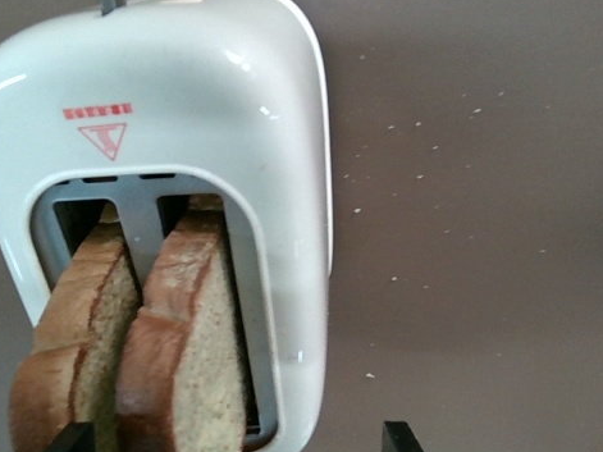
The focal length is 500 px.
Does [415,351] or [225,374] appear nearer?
[225,374]

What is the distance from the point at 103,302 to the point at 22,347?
1.061ft

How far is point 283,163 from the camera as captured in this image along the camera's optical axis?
0.554 feet

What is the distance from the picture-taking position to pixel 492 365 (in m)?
0.414

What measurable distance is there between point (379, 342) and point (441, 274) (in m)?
0.078

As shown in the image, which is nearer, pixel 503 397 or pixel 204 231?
pixel 204 231

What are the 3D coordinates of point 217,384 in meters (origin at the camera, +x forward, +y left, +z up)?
(0.183, 0.032, -0.060)

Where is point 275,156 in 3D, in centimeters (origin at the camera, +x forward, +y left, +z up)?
(16.7, 0.9, 2.3)

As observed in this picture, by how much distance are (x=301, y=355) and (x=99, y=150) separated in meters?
0.114

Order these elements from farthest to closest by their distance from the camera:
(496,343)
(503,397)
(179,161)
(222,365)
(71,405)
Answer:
1. (503,397)
2. (496,343)
3. (222,365)
4. (179,161)
5. (71,405)

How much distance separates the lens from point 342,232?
0.362m

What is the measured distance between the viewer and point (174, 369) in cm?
14.7

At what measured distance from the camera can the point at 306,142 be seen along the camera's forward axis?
0.594 feet

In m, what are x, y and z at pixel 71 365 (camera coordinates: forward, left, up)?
(0.150, 0.073, -0.044)

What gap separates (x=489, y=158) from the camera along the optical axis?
0.333 metres

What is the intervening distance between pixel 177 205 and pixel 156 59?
57 millimetres

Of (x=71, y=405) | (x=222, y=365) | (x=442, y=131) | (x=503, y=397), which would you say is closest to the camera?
(x=71, y=405)

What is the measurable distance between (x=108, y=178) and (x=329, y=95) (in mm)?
178

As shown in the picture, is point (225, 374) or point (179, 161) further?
point (225, 374)

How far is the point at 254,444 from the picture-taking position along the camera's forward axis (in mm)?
238

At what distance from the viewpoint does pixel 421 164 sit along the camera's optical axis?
0.336 metres

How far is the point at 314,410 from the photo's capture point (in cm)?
23.0

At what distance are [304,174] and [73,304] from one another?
0.092 m
